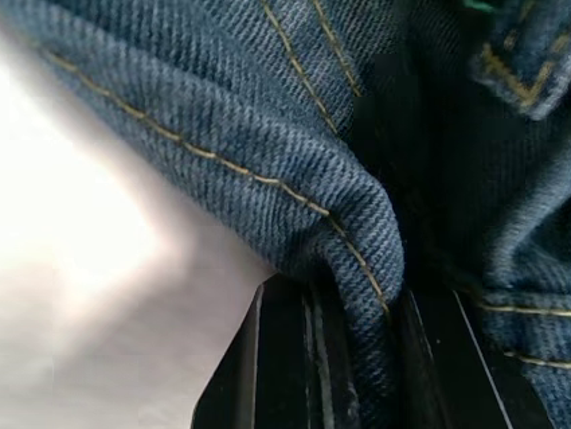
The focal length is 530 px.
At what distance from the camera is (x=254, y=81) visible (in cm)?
7.5

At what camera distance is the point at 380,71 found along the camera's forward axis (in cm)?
9.1

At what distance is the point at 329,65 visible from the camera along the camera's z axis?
0.087 metres

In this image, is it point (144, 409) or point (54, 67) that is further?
point (144, 409)

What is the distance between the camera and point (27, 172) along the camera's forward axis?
73 millimetres

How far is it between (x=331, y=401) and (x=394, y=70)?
0.057m

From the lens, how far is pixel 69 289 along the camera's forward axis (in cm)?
7.9

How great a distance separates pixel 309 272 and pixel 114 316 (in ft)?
0.104

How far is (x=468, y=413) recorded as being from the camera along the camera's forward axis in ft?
0.194

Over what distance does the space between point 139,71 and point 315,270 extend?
3.6 cm

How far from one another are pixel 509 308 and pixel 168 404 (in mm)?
58

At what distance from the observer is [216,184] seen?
7.6 centimetres

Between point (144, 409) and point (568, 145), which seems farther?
point (144, 409)

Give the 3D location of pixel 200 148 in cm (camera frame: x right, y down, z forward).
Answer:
(-1.1, -0.9, 7.2)

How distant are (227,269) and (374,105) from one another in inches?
1.47

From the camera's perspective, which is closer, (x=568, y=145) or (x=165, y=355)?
(x=568, y=145)

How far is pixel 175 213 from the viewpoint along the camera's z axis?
0.080m

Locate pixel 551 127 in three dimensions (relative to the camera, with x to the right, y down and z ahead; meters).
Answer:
(0.036, -0.012, 0.070)

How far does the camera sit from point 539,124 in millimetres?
71

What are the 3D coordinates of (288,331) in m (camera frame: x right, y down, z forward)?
(0.000, 0.015, 0.068)

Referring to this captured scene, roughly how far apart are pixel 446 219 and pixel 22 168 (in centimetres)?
6.2
